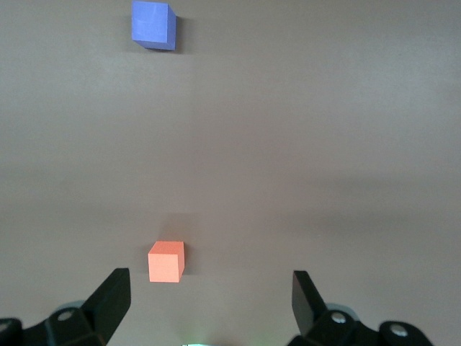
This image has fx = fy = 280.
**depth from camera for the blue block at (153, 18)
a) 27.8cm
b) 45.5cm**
b

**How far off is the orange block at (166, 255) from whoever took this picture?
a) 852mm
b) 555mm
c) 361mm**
b

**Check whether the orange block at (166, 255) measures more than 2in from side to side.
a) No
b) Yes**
b

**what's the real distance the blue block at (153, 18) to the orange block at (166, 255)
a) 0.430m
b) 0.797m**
a

